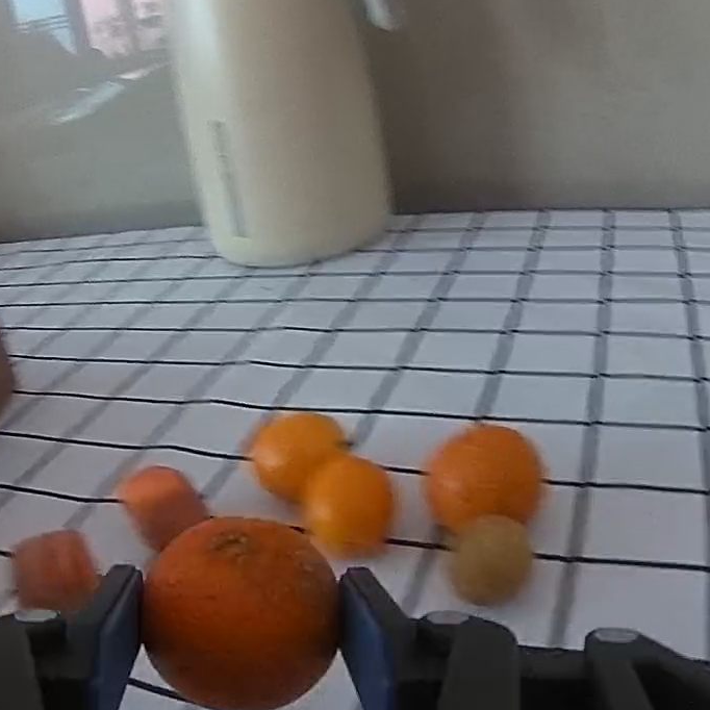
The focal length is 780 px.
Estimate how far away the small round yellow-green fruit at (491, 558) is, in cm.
22.3
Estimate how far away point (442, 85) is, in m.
0.53
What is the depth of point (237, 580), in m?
0.12
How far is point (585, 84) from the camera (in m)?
0.48
